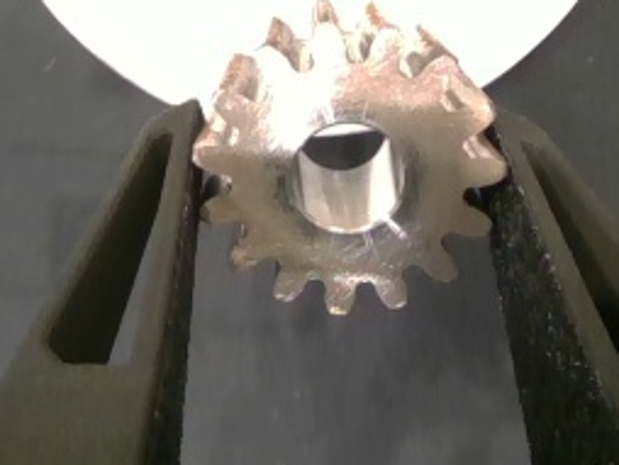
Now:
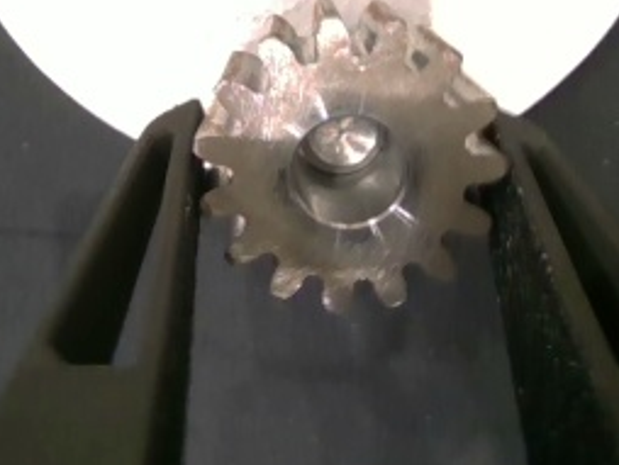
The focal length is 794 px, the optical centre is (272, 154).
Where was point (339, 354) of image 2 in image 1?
hidden
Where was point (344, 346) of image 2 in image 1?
hidden
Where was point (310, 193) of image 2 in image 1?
moved
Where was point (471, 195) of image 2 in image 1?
on the gripper
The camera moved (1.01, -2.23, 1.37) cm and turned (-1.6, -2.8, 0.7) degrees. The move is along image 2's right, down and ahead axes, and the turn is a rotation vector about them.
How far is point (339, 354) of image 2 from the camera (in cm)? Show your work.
Match in image 1: hidden, so can't triangulate
Estimated depth ≈ 17.7 cm
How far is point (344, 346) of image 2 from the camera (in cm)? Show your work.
Match in image 1: hidden, so can't triangulate
Estimated depth ≈ 17.6 cm
